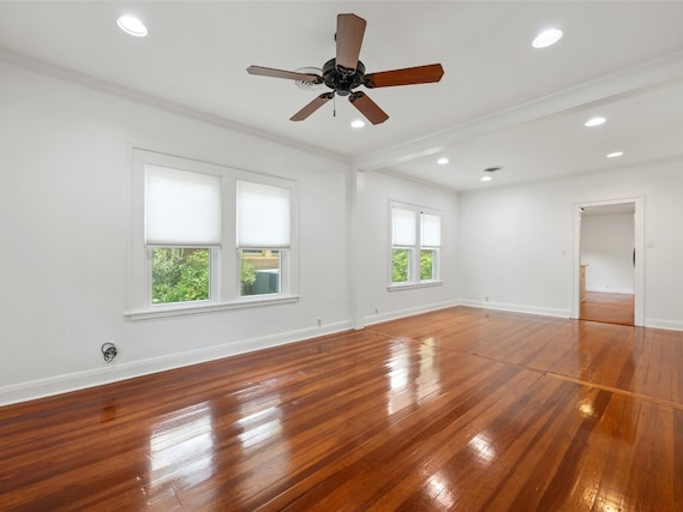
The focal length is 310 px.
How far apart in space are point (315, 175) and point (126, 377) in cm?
352

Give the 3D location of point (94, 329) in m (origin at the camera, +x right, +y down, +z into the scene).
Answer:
(-2.38, 0.70, 2.83)

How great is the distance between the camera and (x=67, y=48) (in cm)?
236

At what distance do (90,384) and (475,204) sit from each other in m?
7.92

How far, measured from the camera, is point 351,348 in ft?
13.8

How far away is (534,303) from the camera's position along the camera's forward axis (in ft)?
22.5

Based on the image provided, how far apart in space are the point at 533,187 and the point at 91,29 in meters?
7.61

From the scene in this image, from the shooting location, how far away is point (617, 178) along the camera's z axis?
5954 mm

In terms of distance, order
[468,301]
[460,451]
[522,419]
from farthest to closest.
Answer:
1. [468,301]
2. [522,419]
3. [460,451]

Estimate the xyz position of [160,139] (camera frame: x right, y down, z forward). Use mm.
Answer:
(-1972, -1262, 3226)

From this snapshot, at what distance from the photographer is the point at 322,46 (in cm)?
242

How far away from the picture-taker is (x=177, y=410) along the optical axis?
95.8 inches

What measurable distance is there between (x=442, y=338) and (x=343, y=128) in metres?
3.35

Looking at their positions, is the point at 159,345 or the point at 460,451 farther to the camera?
the point at 159,345

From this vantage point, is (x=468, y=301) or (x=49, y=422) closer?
(x=49, y=422)

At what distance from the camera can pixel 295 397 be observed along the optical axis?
2.72 metres

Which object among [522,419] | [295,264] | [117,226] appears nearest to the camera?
[522,419]

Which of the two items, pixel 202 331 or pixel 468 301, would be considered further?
pixel 468 301

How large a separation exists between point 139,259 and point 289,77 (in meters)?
2.36

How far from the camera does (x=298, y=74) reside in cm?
216

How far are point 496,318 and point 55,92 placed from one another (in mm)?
7260

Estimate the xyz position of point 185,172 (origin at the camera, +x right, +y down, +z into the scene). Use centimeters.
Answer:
(-179, -96, 342)

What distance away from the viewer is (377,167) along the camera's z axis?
5.10m
